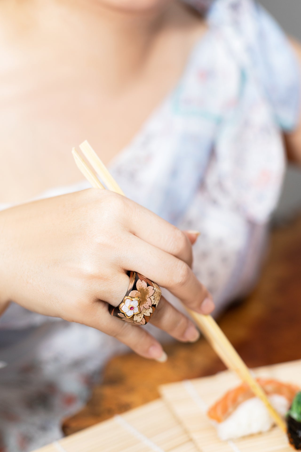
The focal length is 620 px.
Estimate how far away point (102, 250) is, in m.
0.276
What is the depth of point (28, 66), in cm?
40.8
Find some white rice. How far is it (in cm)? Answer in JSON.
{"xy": [250, 417], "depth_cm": 31.9}
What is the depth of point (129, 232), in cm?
28.0
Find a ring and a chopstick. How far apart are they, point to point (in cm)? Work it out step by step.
Ring: pixel (137, 300), depth ≈ 28.2 cm
Chopstick: pixel (200, 319), depth ≈ 31.9 cm
Gap in the image plane ≈ 3.5 cm
Depth gap = 31.9 - 28.2 = 3.7 cm
Straight-line distance = √(gap in the image plane² + depth gap²) = √(3.5² + 3.7²) = 5.1 cm
